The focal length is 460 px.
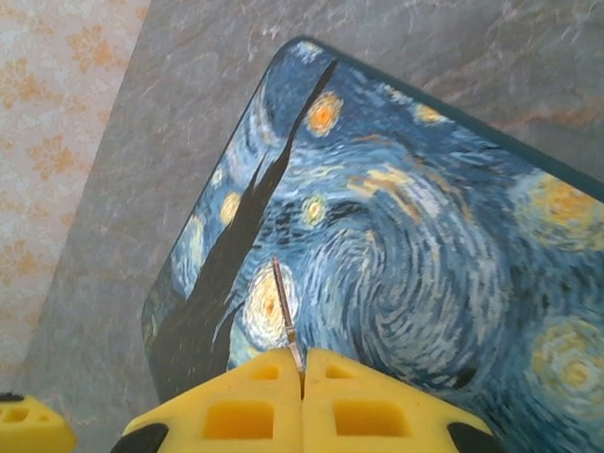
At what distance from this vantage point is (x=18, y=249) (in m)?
0.570

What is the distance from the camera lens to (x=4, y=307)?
581 millimetres

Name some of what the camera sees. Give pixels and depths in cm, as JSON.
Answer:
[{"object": "box lid", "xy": [428, 265], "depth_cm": 9.0}, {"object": "key", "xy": [286, 310], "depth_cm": 11.2}]

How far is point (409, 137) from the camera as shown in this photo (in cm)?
9.8

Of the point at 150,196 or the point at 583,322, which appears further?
the point at 150,196

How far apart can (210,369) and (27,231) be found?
53.6cm

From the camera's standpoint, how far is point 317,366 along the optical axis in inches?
3.29

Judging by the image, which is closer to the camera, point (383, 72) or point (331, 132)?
point (331, 132)

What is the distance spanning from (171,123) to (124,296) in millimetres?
152

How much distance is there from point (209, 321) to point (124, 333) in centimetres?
25.4

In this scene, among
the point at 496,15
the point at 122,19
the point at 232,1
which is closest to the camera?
the point at 496,15

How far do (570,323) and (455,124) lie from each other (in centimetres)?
4.3

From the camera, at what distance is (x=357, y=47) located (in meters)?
0.234

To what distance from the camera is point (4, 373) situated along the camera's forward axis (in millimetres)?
606

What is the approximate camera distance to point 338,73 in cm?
11.6

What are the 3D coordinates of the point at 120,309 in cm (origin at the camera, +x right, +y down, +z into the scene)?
(-15.2, 6.9, 38.4)

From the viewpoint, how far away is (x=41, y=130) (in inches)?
21.42

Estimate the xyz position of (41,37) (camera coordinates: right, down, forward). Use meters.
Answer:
(-0.303, -0.219, 0.514)
